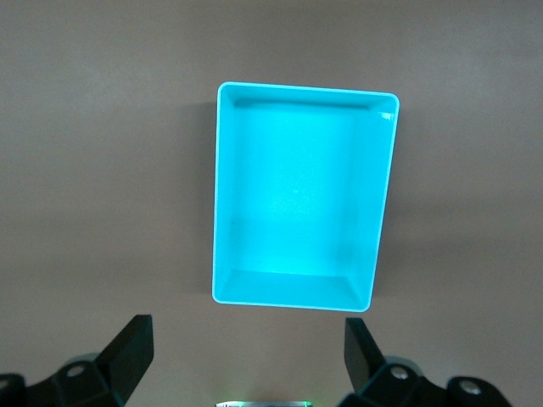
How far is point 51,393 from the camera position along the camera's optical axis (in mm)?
98

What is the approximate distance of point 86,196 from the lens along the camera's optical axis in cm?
55.5

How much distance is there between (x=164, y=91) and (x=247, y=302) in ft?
1.16

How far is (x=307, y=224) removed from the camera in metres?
0.56

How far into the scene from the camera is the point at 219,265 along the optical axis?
49.6 cm

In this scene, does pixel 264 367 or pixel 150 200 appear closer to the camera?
pixel 150 200

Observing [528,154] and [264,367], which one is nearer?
[528,154]

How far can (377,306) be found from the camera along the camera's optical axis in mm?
591

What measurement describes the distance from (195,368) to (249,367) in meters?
0.10

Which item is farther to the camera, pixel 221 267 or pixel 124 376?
pixel 221 267

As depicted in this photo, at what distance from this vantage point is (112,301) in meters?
0.60

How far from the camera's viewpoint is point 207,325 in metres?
0.61

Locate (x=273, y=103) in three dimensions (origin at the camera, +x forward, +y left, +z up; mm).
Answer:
(518, 0, 159)

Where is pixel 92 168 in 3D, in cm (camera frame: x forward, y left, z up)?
(54.5, 30.3, 6.1)

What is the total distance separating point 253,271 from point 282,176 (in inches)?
6.91

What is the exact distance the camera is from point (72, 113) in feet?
1.73

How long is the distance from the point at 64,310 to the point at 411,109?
2.311 feet

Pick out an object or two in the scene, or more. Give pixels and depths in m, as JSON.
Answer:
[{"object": "turquoise bin", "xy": [222, 194], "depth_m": 0.482}]
